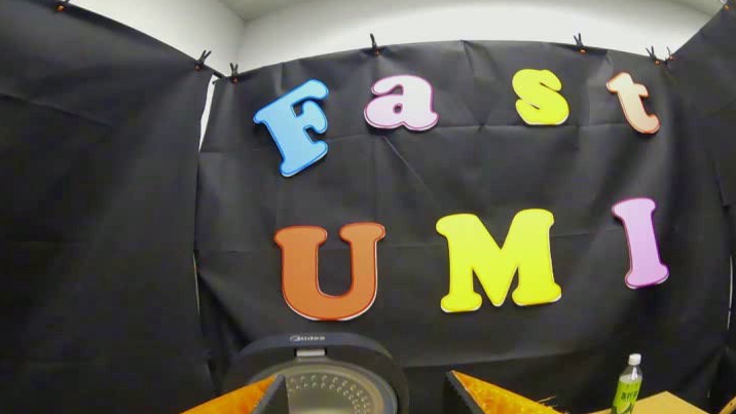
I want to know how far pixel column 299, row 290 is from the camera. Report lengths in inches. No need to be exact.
37 in.

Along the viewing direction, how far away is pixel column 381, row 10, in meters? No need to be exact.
1.66 m.

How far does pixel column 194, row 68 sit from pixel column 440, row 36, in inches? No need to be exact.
39 in.

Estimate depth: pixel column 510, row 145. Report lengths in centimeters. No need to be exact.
94 cm.

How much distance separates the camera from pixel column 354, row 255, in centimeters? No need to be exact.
95 cm.

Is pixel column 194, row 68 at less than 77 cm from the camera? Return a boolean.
False

